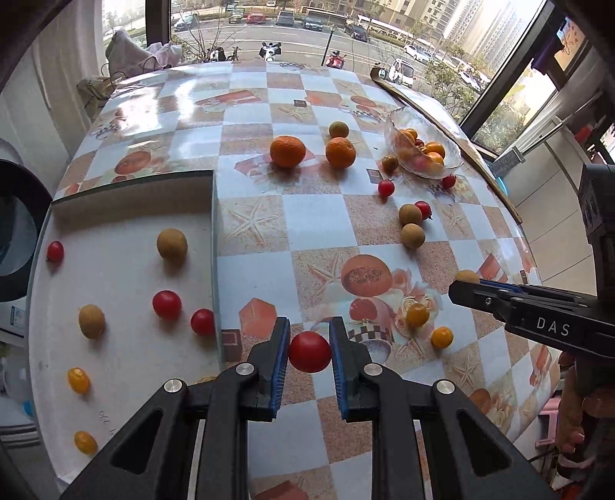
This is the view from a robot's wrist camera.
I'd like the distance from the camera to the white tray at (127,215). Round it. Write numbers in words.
eighteen centimetres
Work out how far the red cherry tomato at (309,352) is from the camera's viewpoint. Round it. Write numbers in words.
eleven centimetres
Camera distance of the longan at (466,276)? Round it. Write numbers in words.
seventeen centimetres
